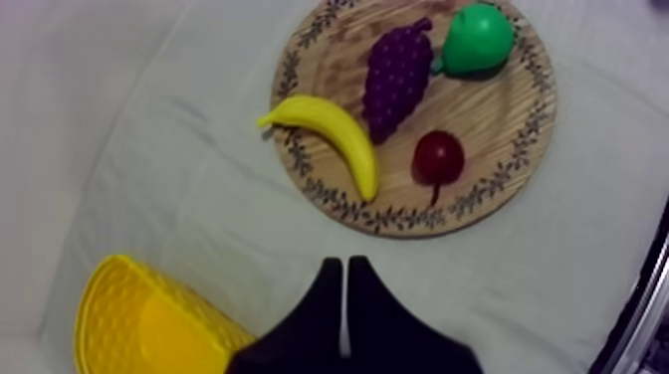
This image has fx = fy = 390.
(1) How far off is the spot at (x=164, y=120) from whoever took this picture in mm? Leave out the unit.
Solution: 516
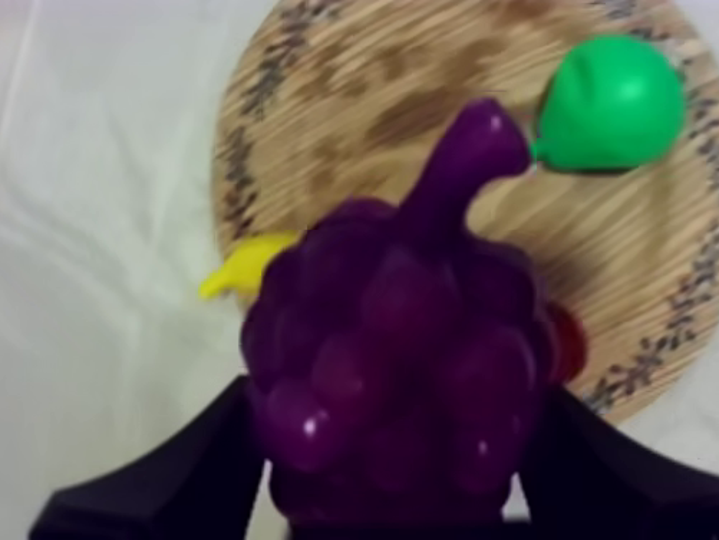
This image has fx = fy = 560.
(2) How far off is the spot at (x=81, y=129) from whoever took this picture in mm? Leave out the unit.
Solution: 383
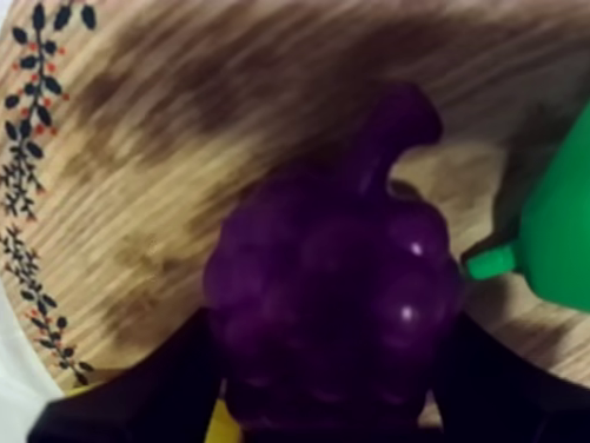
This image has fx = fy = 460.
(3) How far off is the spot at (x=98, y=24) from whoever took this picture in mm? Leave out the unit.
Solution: 121
